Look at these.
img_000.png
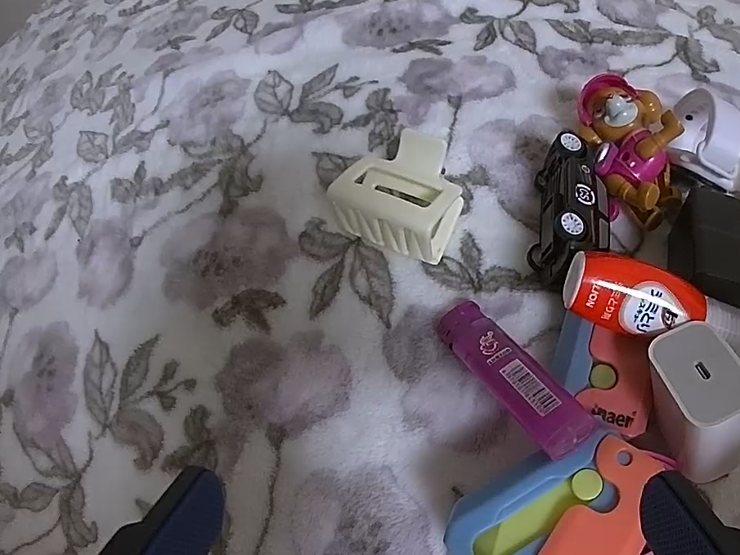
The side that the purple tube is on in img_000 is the right.
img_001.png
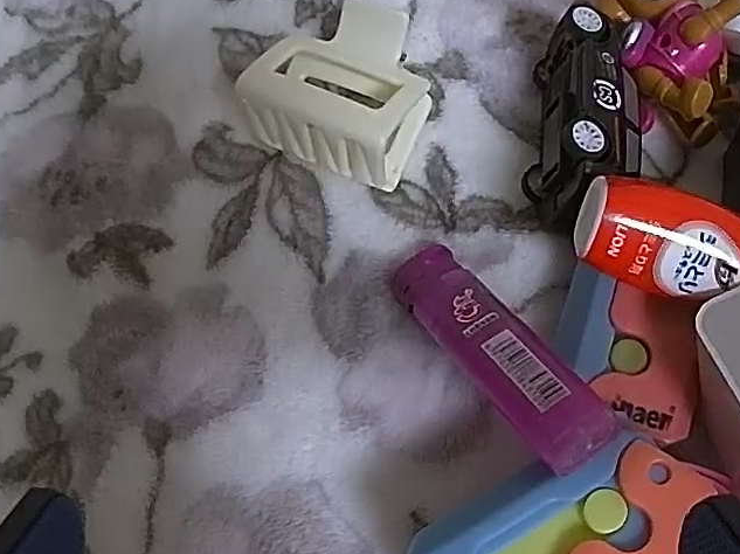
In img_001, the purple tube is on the right.
